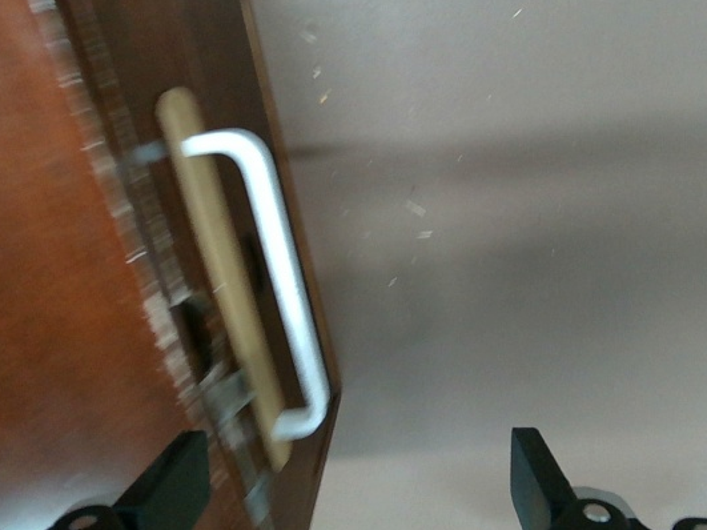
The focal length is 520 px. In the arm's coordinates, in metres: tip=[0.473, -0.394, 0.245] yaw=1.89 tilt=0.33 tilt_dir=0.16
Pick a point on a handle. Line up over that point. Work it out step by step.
Handle: at (244, 147)
Spot straight below the gripper: (397, 202)
Gap right in the image: about -0.057 m
Gap up in the image: about 0.076 m
Image right, in the arm's axes = (cos(yaw), sin(yaw)) = (cos(1.89), sin(1.89)) = (-0.314, 0.949)
Image up, in the arm's axes = (-sin(yaw), cos(yaw)) = (-0.949, -0.314)
Move = gap right * image right + gap up * image up = -0.057 * (-0.314, 0.949) + 0.076 * (-0.949, -0.314) = (-0.054, -0.078) m
Target = tip + move = (0.473, -0.394) + (-0.054, -0.078) = (0.419, -0.472) m
Length of the move = sqrt((-0.054)^2 + (-0.078)^2) = 0.095 m
Lined up already (within 0.02 m)? 0.095 >= 0.02, so no
